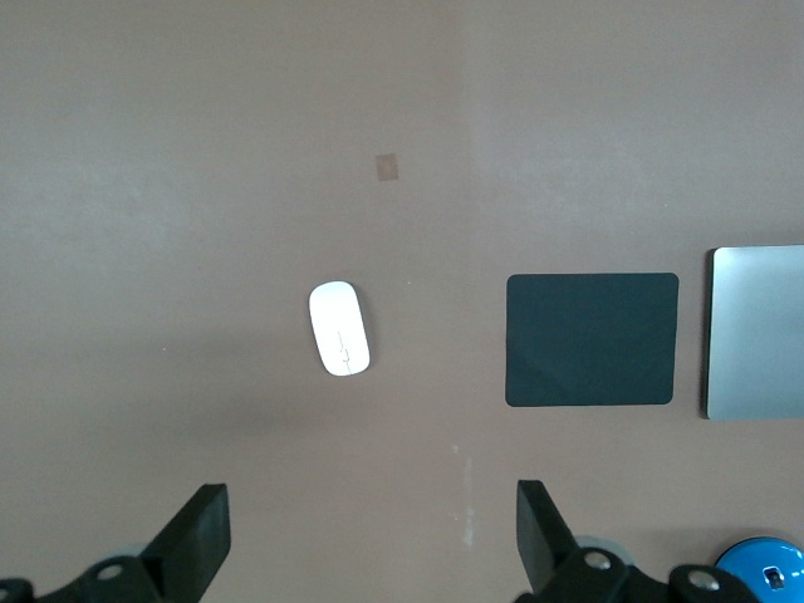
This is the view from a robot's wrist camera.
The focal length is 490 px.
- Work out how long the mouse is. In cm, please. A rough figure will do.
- 11 cm
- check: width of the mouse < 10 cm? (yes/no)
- Yes
